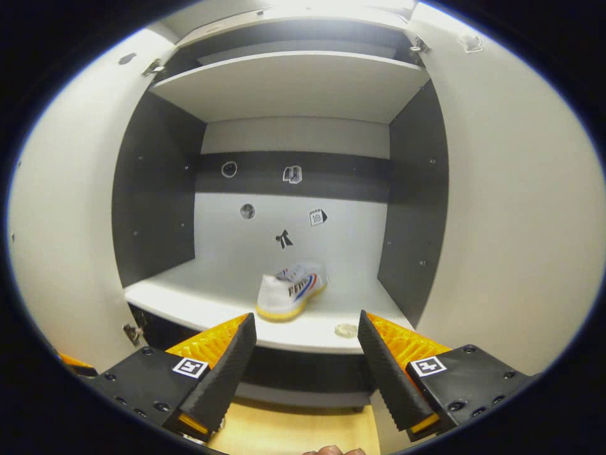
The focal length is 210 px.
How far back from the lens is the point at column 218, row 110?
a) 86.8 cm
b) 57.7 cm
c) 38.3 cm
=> c
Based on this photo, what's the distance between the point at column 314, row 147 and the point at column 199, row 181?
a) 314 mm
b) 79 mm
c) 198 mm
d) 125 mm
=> a
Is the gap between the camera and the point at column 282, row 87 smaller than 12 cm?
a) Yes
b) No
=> b
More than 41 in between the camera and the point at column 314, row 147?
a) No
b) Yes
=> a
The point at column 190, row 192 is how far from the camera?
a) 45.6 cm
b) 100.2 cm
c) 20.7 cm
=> a
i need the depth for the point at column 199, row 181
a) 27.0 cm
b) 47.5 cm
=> b
